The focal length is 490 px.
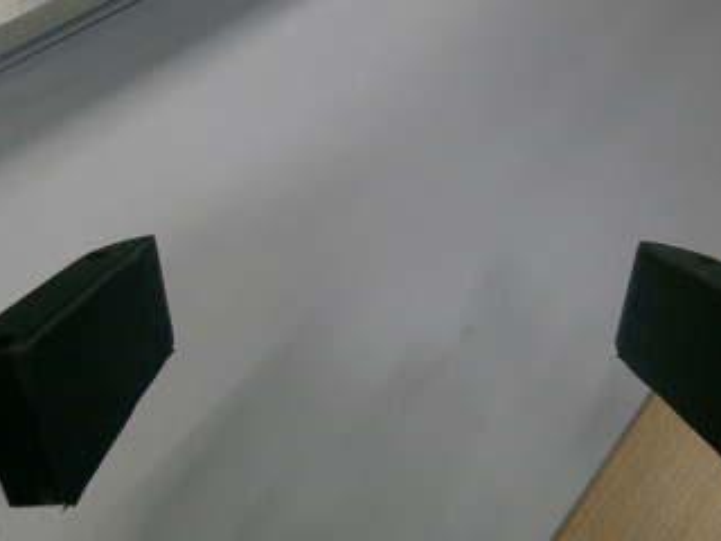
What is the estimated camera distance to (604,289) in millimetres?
144

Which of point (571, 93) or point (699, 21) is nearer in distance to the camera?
point (571, 93)

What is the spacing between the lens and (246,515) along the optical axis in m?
0.113

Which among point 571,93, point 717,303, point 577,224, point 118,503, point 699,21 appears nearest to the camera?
point 717,303

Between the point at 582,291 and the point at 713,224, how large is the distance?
0.180 ft

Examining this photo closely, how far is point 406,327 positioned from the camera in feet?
0.450

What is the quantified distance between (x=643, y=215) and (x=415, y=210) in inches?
2.92

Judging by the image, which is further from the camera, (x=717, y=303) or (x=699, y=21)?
(x=699, y=21)

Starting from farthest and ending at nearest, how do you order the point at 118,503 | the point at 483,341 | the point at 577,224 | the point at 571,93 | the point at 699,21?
the point at 699,21
the point at 571,93
the point at 577,224
the point at 483,341
the point at 118,503

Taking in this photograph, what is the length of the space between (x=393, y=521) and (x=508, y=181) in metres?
0.110

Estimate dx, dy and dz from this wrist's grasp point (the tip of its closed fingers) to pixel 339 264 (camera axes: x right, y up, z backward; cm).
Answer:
(-1.6, 0.4, -3.5)

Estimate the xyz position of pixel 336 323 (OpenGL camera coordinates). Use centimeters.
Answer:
(-0.7, -1.5, -13.8)

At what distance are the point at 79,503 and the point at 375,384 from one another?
7.5 cm

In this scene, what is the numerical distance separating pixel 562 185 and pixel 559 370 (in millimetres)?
66

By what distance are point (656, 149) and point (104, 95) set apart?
20.2 cm

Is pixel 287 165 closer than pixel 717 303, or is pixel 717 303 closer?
pixel 717 303

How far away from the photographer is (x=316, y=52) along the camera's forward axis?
0.640 feet

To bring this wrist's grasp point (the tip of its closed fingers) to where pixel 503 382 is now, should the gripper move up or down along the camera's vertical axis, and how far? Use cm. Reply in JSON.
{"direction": "down", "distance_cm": 2.8}

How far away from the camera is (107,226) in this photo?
0.500 ft

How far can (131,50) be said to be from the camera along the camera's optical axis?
0.635ft

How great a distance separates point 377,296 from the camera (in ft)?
0.466

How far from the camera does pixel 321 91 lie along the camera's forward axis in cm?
18.4

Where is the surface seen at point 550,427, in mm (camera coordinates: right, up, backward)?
(48, -40, -124)

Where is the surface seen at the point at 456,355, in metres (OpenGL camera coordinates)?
(0.026, -0.023, -0.133)

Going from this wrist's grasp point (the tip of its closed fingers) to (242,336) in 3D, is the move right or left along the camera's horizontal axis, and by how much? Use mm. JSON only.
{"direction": "left", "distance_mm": 43}

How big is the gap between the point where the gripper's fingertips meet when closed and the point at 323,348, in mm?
35

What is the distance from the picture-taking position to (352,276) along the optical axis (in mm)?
145
